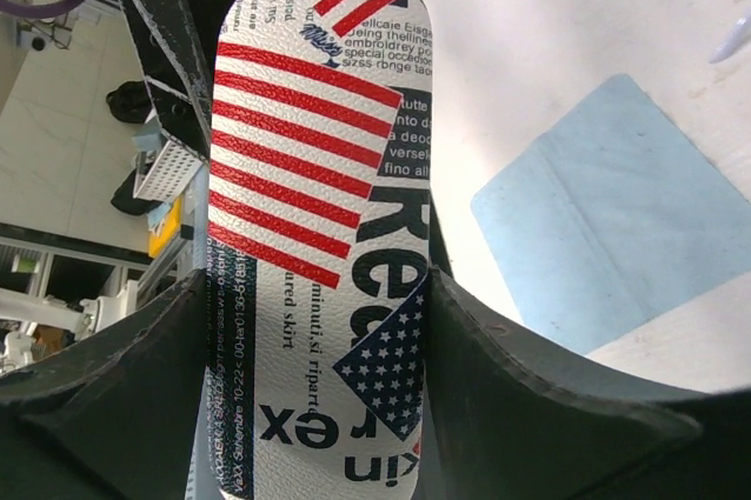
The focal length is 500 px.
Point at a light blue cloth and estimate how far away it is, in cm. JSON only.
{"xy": [619, 226], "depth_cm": 28.4}
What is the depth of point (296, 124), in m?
0.126
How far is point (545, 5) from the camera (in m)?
0.368
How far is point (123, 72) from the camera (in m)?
3.064
